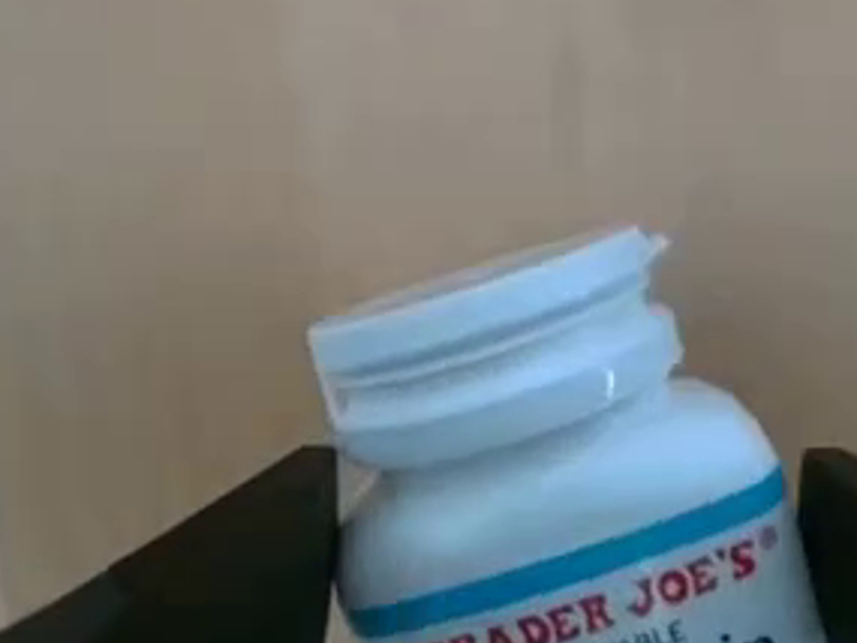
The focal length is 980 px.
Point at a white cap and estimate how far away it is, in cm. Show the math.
Location: (488, 356)
Opposite edges: (330, 407), (654, 304)
Span in the image = √((654 − 330)² + (407 − 304)²) = 340 px
Real span ≈ 3.3 cm
Distance from the camera = focal length × real span ÷ span in the image = 980 × 3.3 ÷ 340 = 9.5 cm
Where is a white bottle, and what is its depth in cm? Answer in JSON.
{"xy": [575, 596], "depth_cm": 8.8}
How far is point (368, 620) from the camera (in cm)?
9.3
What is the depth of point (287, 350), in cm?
13.2
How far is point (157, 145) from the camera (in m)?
0.128
